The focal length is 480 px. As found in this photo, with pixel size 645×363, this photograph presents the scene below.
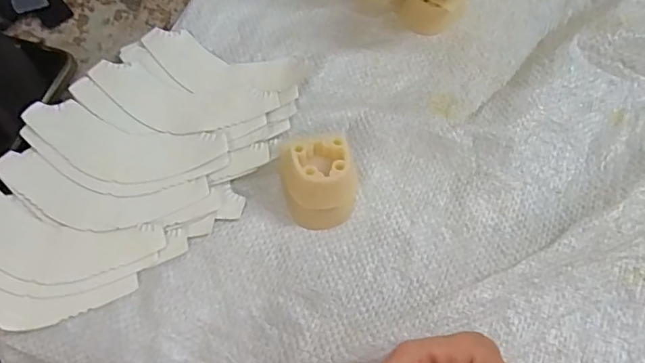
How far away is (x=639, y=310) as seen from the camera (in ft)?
0.840

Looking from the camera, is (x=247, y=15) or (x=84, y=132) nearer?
(x=84, y=132)

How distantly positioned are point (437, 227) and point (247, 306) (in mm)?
114

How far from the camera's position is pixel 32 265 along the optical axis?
254 mm

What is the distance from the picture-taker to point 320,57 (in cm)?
31.7

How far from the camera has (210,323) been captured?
249 mm

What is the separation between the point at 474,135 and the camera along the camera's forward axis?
288 mm

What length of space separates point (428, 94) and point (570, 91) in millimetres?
87

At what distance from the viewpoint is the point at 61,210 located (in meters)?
0.267

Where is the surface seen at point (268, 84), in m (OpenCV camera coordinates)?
(-0.034, -0.061, 0.305)

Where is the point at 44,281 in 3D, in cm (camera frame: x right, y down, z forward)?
(-14.6, 5.2, 25.3)

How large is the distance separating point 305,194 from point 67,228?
131mm

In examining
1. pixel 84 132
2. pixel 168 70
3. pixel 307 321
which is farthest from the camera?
pixel 168 70

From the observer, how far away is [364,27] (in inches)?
13.10

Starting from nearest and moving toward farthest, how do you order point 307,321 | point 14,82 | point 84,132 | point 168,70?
point 307,321
point 84,132
point 168,70
point 14,82

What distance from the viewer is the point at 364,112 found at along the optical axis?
0.980 feet

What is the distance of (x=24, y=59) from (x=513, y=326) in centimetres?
41.5

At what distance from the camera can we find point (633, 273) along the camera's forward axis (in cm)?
26.3

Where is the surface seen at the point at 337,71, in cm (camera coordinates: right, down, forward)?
(1.0, -7.2, 31.5)

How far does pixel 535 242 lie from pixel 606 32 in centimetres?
15.0

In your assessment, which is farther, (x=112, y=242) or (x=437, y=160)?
(x=437, y=160)

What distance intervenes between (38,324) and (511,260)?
0.820ft

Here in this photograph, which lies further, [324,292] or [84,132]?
[84,132]
